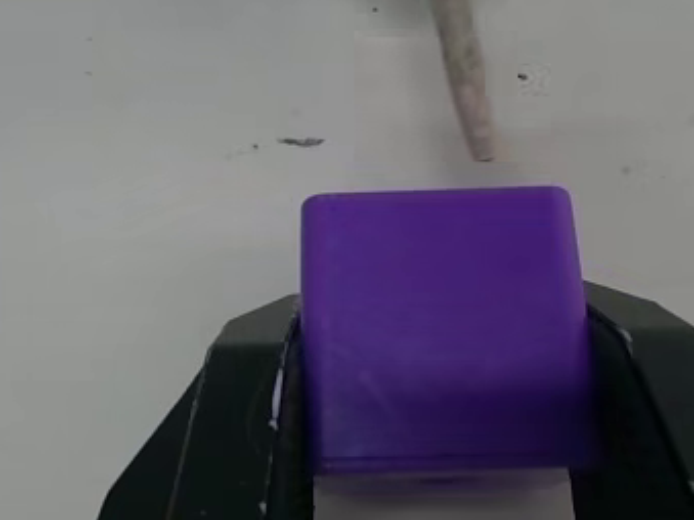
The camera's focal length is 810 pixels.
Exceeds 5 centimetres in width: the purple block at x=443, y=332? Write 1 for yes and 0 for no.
0
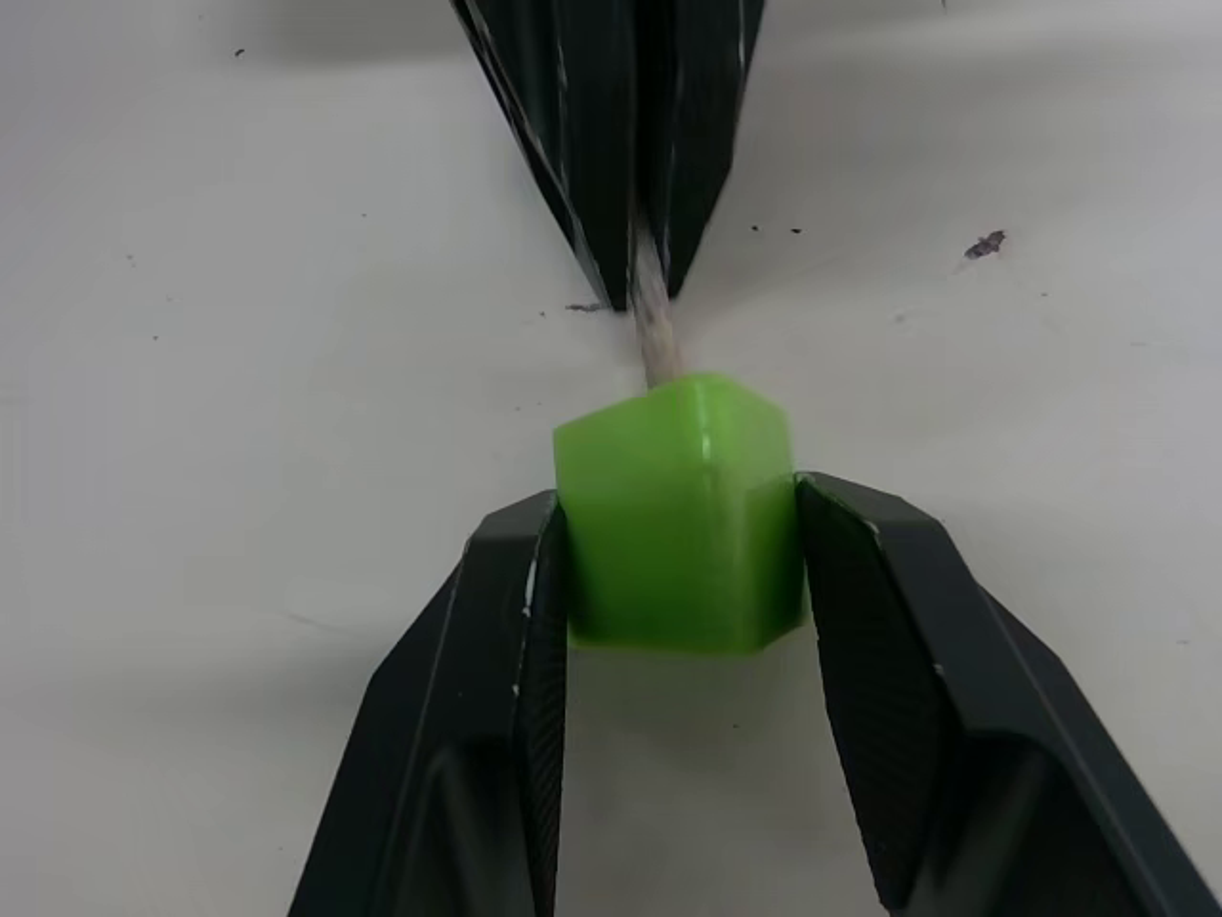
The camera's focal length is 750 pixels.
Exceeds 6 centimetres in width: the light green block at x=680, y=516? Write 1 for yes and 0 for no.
0
